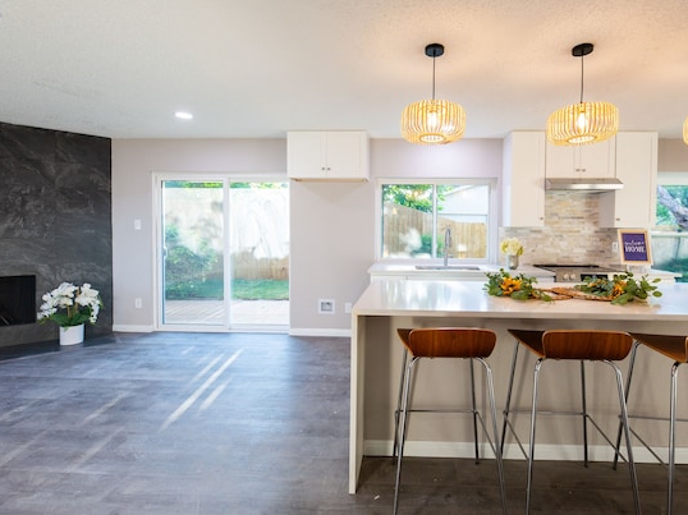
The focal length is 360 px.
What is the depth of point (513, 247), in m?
3.76
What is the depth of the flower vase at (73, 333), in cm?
380.9
